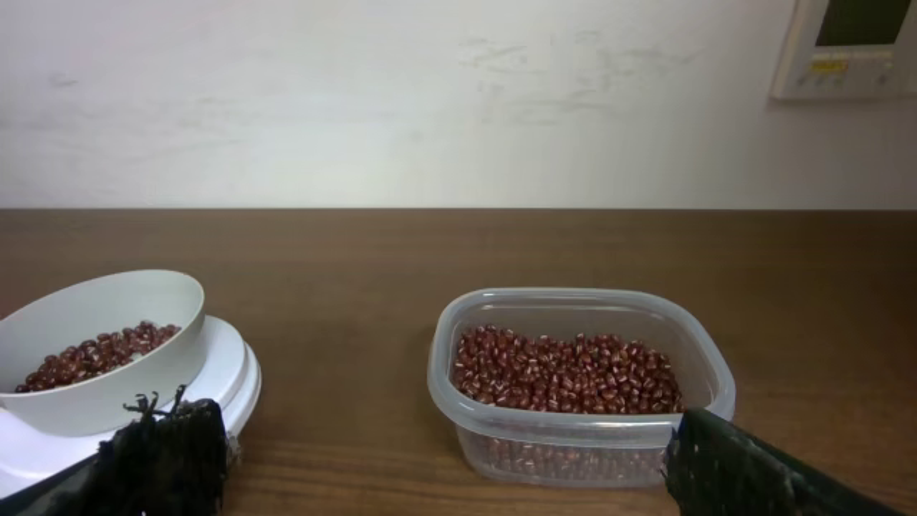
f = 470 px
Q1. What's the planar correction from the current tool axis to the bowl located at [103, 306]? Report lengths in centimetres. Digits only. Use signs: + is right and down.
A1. -24.8, 9.4

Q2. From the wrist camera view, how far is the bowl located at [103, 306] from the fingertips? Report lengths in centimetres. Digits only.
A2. 33.6

